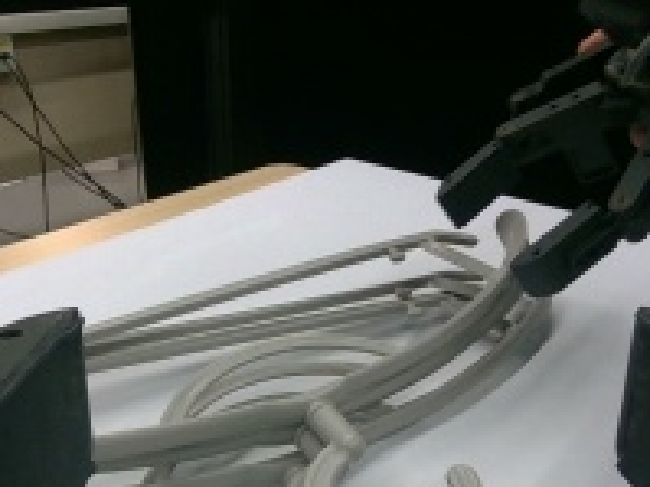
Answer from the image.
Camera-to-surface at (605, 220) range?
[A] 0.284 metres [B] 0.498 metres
A
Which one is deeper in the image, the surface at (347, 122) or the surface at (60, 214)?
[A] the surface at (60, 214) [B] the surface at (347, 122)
A
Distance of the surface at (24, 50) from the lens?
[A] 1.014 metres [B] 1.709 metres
B
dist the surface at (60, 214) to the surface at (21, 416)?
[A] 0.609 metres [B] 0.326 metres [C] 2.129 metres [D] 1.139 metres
C
